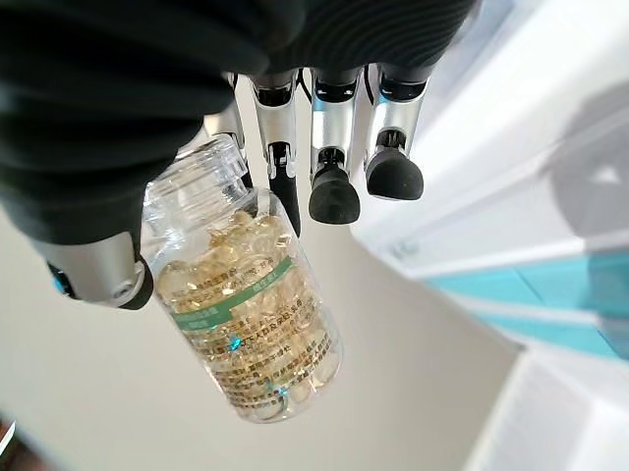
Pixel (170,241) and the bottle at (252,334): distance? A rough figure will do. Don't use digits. Three centimetres.
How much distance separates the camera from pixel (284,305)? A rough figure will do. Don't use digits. Nine centimetres.
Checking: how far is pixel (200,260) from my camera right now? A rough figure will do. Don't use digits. Eight centimetres.
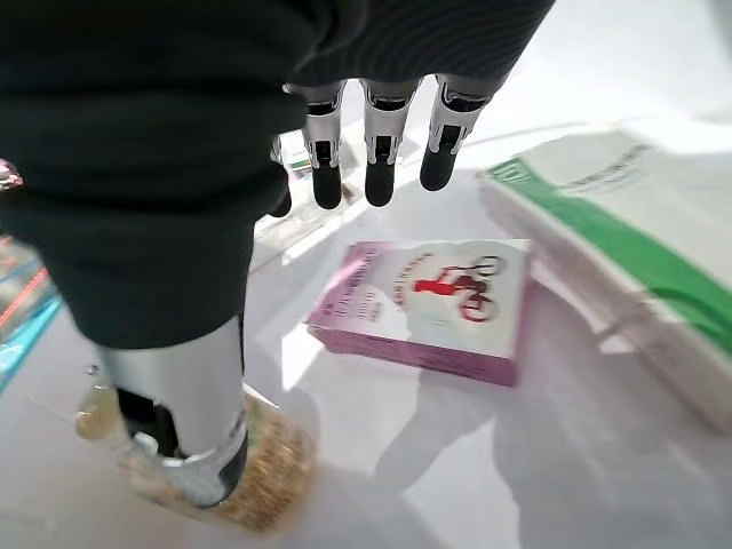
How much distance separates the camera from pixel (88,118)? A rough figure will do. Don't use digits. Four centimetres.
